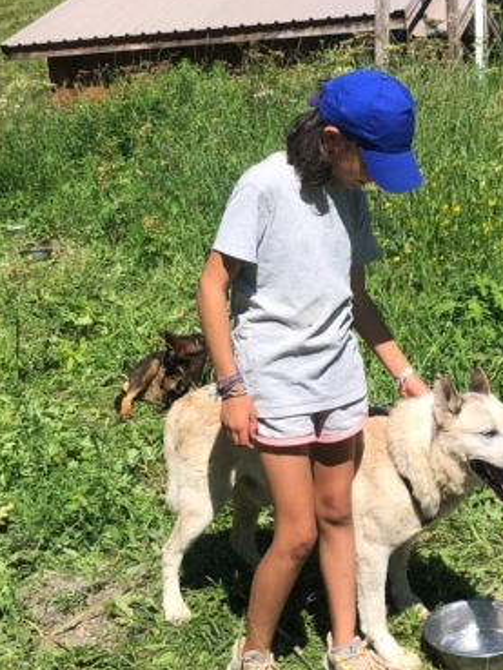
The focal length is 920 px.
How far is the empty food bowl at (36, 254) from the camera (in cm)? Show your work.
Edge pixels: (20, 253), (52, 252)
Actual size ~ 33.0 cm
Apparent size = sqrt((52 - 20)**2 + (253 - 252)**2) = 32 px
Depth = focal length * actual size / apparent size = 920 * 33.0 / 32 = 948.8 cm
